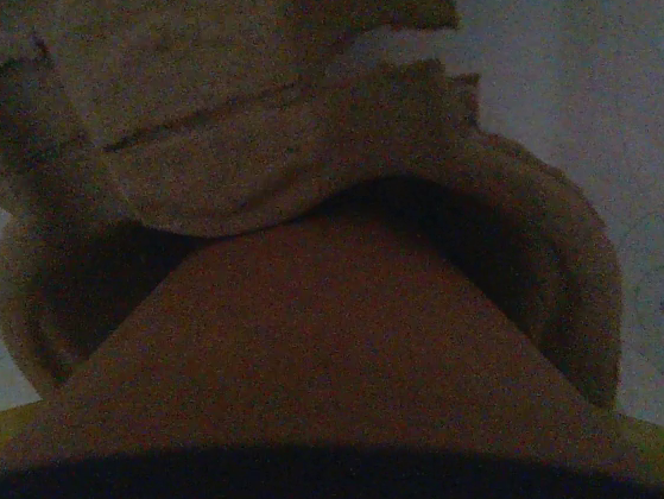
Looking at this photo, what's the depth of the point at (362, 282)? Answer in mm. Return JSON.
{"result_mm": 69}

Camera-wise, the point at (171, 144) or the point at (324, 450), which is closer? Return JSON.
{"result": "point at (324, 450)"}

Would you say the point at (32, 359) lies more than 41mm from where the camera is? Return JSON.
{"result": true}

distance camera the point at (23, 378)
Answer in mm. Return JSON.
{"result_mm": 145}

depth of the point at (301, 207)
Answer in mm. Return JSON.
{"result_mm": 89}

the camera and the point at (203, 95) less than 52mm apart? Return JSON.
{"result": false}

